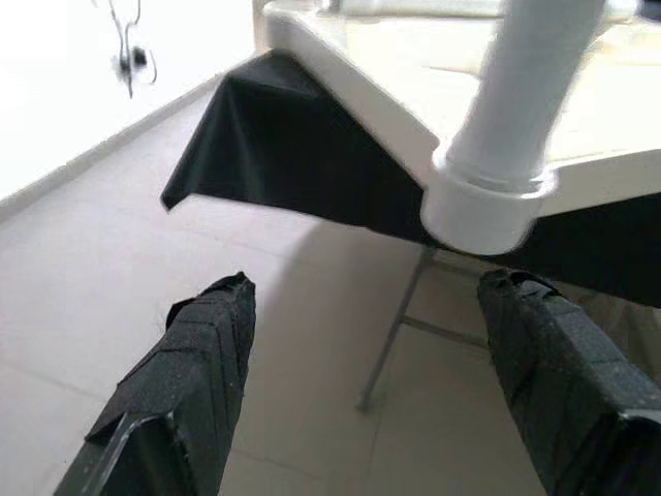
Pick the farther one: the spot at pixel <548, 334> or the spot at pixel <390, 379>.
[A] the spot at pixel <390, 379> [B] the spot at pixel <548, 334>

A

Give me the range from the camera to the spot at pixel <41, 321>.
[A] 0.598 m [B] 0.888 m

B

Less than 0.07 m between the lens and the spot at pixel <504, 300>?
[A] Yes [B] No

B

